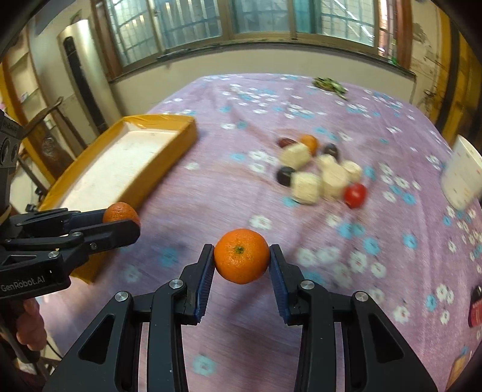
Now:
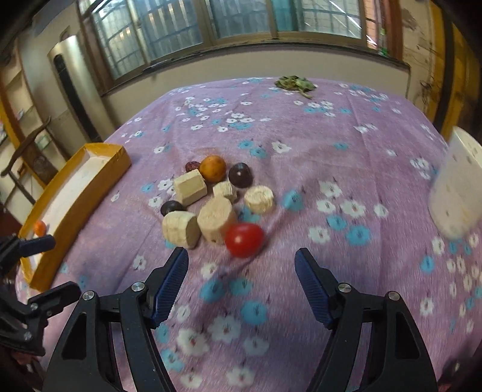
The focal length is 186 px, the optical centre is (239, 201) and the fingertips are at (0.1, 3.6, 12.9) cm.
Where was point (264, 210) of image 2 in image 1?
[356, 178]
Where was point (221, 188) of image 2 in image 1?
[328, 159]
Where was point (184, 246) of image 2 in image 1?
[312, 200]
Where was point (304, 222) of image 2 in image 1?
[378, 188]
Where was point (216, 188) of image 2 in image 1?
[322, 159]
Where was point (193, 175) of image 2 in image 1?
[302, 147]
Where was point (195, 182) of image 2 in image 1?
[304, 153]
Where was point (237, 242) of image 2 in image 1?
[356, 197]
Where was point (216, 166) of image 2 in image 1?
[314, 143]
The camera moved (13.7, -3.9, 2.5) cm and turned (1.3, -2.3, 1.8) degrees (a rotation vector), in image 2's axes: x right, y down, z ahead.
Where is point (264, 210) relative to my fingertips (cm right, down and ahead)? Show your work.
In image 1: (356, 178)
Lens distortion: too large to triangulate
Depth ~ 17.6 cm
Right of the camera = (x - centre x) * depth / focal length = (264 - 239) * 17.6 / 186 = 2.4 cm
Down from the camera = (y - centre y) * depth / focal length = (210 - 201) * 17.6 / 186 = 0.9 cm
Offset = (right, down, depth) - fingertips = (2.4, 0.9, 17.6) - (0.1, 3.6, 12.9) = (2.3, -2.7, 4.7) cm
Between the fingers? no
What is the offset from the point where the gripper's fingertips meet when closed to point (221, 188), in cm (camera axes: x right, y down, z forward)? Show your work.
In image 1: (328, 159)
Lens distortion: too large to triangulate
Depth ~ 18.2 cm
Right of the camera = (x - centre x) * depth / focal length = (221 - 239) * 18.2 / 186 = -1.8 cm
Down from the camera = (y - centre y) * depth / focal length = (188 - 201) * 18.2 / 186 = -1.3 cm
Offset = (right, down, depth) - fingertips = (-1.8, -1.3, 18.2) - (0.1, 3.6, 12.9) = (-1.9, -4.9, 5.3) cm
Between the fingers? no
